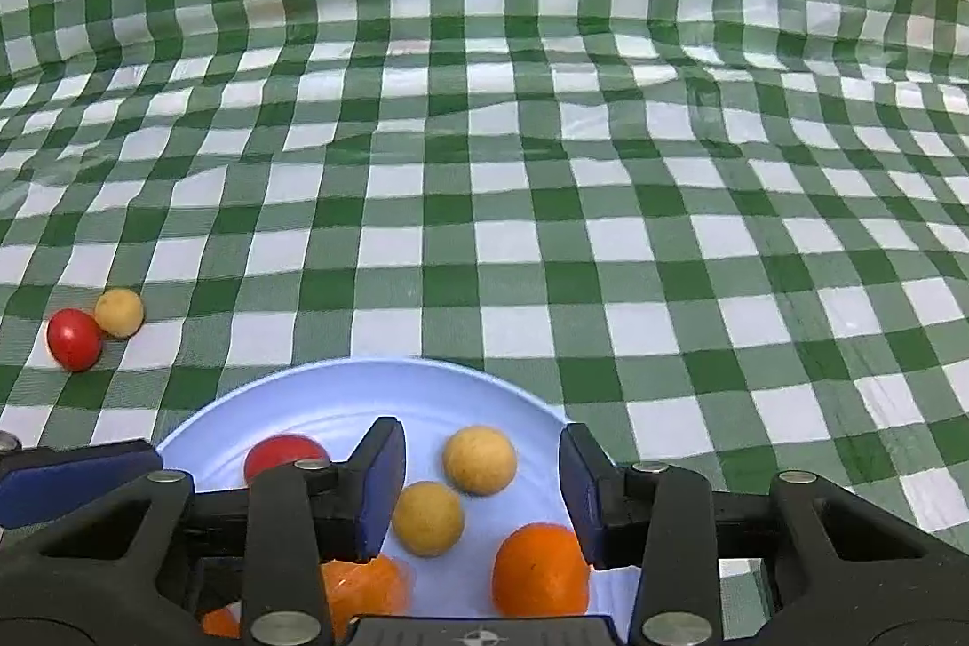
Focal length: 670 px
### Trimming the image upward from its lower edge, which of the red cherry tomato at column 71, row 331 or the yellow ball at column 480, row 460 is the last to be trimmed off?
the red cherry tomato

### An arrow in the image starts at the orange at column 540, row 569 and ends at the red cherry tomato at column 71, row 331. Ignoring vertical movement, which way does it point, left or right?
left

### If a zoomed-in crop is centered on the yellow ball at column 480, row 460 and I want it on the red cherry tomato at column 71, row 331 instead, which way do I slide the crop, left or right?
left

